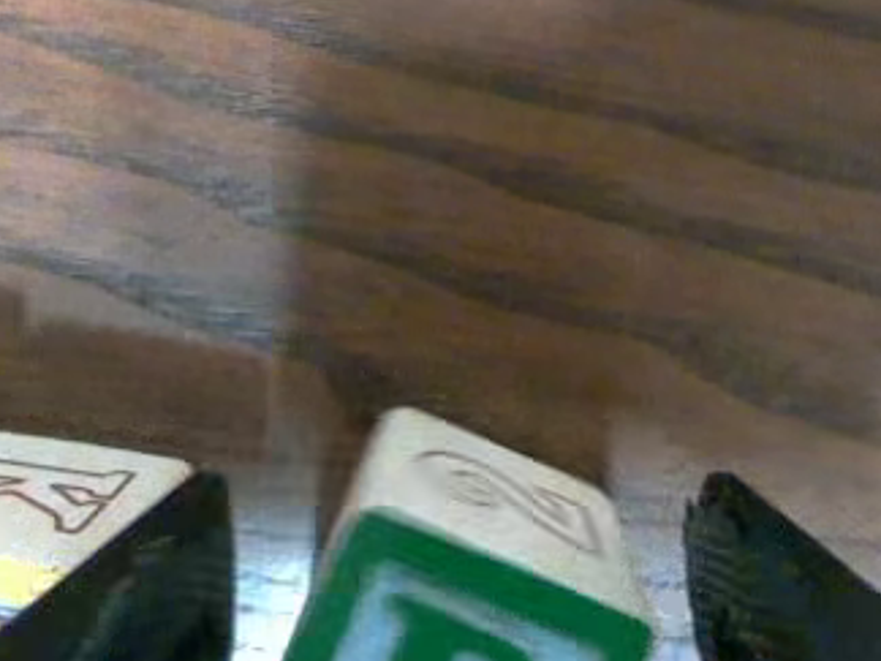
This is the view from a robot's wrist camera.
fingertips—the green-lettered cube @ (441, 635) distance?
Roughly 2 centimetres.
